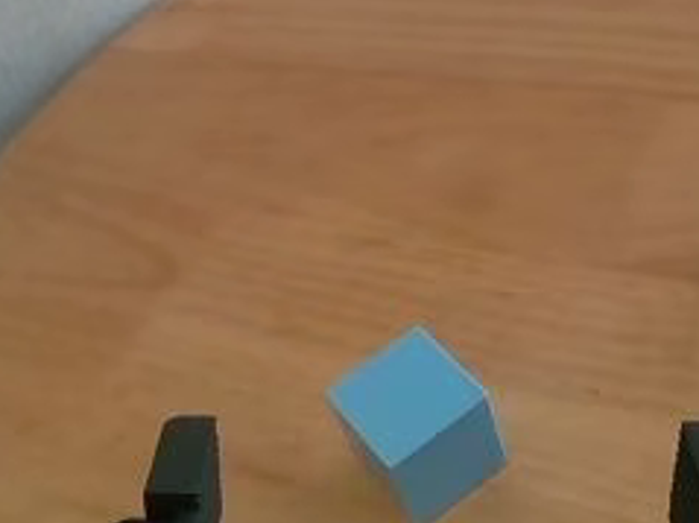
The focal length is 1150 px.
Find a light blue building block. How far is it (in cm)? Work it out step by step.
Location: (410, 407)
Edges: (375, 357), (473, 488)
Size in pixels = sqrt((473 - 375)^2 + (488 - 357)^2) = 164 px
Real size: about 4.1 cm
Depth = focal length * real size / size in pixels = 1150 * 4.1 / 164 = 28.8 cm
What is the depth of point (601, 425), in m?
0.298
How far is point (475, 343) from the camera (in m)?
0.328
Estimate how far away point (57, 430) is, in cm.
34.3
